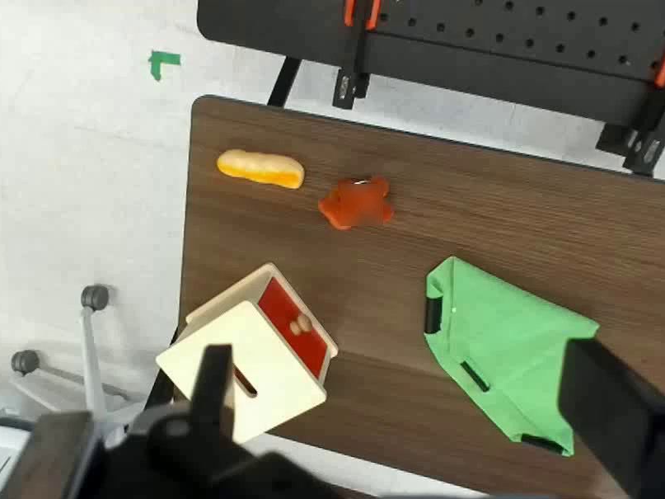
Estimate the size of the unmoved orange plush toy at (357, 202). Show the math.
Physical span ≈ 7.5 cm
Edges: (319, 209), (385, 198)
Span in the image = sqrt((385 - 319)^2 + (209 - 198)^2) = 67 px
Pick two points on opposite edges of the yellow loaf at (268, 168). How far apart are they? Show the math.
Physical span ≈ 10.4 cm
Edges: (218, 159), (303, 175)
Span in the image = sqrt((303 - 218)^2 + (175 - 159)^2) = 86 px
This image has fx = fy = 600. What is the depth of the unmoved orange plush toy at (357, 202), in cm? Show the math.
Depth = focal length * physical span / span in the image = 600 * 7.5 / 67 = 67.2 cm
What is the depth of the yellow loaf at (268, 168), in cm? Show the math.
Depth = focal length * physical span / span in the image = 600 * 10.4 / 86 = 72.6 cm
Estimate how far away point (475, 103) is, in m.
1.284
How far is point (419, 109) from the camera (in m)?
1.315
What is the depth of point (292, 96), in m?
1.335
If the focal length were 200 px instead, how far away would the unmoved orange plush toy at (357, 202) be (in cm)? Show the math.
Depth = focal length * physical span / span in the image = 200 * 7.5 / 67 = 22.4 cm
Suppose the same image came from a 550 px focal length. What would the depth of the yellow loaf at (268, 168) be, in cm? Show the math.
Depth = focal length * physical span / span in the image = 550 * 10.4 / 86 = 66.5 cm
